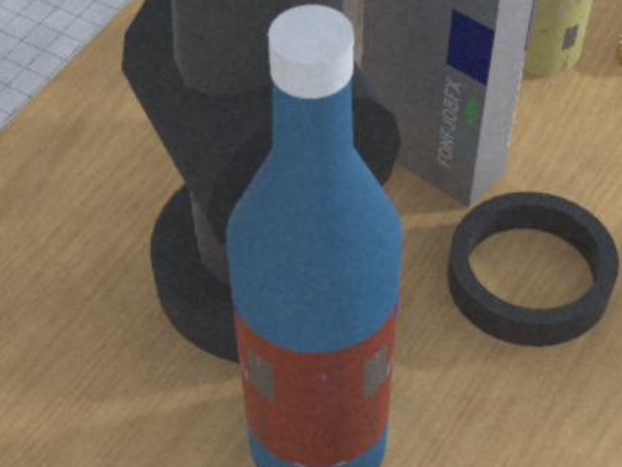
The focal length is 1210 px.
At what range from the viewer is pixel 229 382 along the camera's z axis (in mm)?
691

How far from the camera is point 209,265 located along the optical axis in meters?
0.692

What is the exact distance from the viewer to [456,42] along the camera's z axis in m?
0.676

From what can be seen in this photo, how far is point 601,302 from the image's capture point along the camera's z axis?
0.693 metres

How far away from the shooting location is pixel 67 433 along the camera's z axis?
672 mm

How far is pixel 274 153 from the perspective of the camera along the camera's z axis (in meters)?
0.474

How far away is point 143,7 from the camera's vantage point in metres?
0.613

